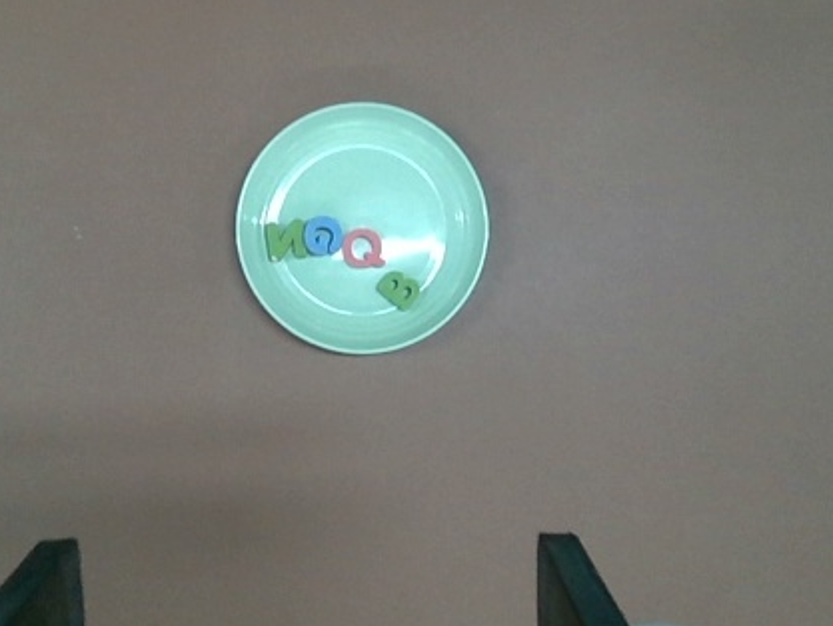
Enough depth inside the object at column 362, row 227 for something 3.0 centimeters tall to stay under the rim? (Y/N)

N

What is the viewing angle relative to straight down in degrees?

5

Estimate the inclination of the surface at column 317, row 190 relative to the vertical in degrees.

88

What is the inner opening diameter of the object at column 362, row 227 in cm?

18.6

